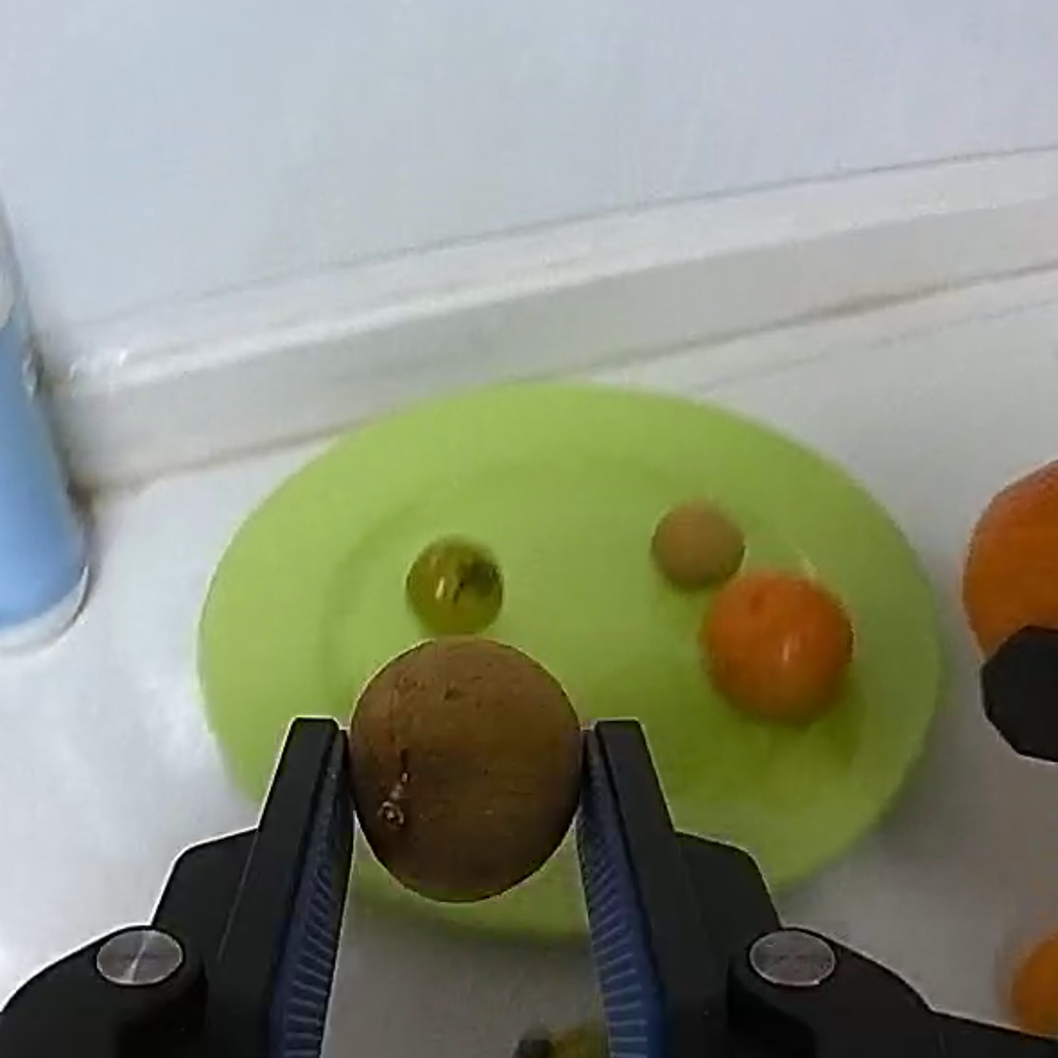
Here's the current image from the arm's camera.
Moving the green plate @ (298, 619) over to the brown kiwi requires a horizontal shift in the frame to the right.
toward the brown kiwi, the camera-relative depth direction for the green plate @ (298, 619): closer
